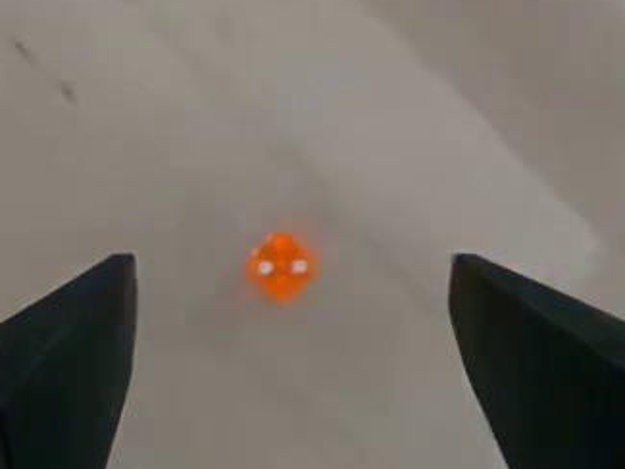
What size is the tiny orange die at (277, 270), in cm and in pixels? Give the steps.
Real size ≈ 1.7 cm
Endpoints: (260, 288), (305, 243)
Apparent size = √((305 - 260)² + (288 - 243)²) = 64 px
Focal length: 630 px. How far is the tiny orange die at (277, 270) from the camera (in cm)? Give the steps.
Depth = focal length · real size / apparent size = 630 · 1.7 / 64 = 16.7 cm
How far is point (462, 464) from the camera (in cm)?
16.5
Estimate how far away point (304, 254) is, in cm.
16.8
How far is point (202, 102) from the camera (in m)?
0.170
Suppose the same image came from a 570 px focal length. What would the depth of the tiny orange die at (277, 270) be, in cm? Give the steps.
Depth = focal length · real size / apparent size = 570 · 1.7 / 64 = 15.1 cm
